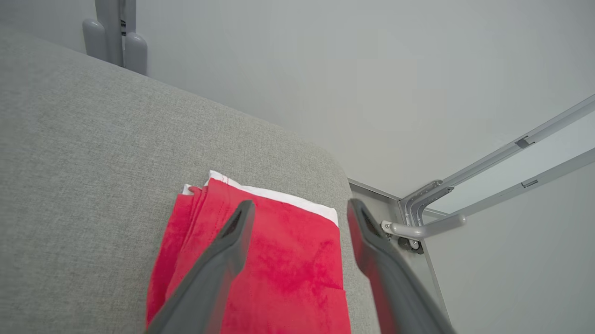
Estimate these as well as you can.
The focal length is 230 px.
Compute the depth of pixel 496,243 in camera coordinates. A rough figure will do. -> about 0.62 m
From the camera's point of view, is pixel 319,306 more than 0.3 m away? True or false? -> false
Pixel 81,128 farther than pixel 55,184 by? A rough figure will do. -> about 0.04 m
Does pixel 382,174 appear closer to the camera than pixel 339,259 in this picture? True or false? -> false
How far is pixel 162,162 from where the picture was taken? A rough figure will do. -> about 0.21 m
